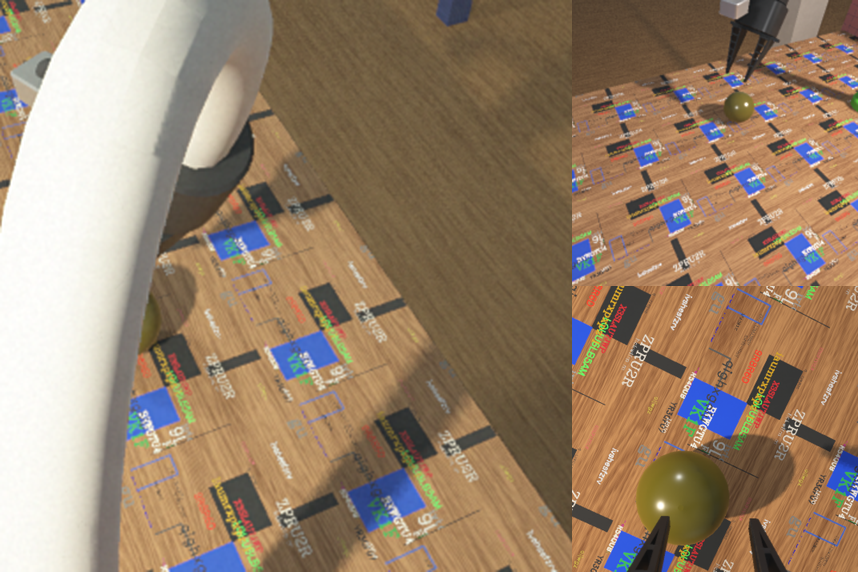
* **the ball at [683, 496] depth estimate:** 170 mm.
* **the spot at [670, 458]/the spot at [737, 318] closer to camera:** The spot at [670, 458].
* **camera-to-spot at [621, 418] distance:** 238 mm.
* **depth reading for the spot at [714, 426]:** 243 mm.
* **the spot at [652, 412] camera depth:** 240 mm.
